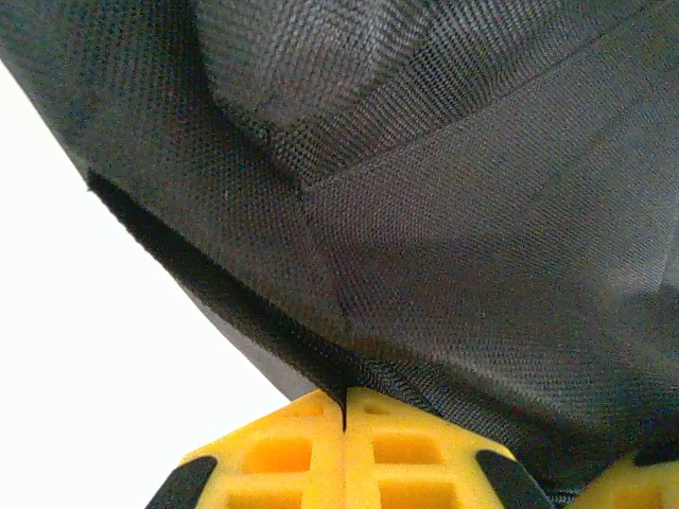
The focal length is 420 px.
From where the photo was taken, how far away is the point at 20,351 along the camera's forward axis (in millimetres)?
188

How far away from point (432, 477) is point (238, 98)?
64 millimetres

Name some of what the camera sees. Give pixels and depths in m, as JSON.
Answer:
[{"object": "woven cloth", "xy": [446, 212], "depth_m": 0.100}]

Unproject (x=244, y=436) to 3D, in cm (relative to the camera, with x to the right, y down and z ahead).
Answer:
(-1.6, 3.1, 7.0)

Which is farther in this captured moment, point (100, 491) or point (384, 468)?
point (100, 491)

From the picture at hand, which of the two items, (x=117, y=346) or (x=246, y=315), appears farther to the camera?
(x=117, y=346)

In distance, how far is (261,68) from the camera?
0.213 feet

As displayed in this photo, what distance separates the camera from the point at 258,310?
0.256ft

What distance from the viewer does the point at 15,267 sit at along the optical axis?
181 mm

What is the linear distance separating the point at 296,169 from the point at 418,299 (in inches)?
1.48

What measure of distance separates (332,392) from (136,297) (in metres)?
0.16

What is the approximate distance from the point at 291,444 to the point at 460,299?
48mm

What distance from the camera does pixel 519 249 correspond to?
0.11m

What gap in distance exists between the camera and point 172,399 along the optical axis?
0.715 feet

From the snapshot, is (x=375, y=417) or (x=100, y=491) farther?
(x=100, y=491)

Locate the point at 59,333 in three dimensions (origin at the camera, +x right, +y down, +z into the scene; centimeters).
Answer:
(-13.1, 3.7, 19.3)

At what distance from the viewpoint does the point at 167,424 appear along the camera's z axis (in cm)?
21.9

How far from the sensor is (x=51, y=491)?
204 mm
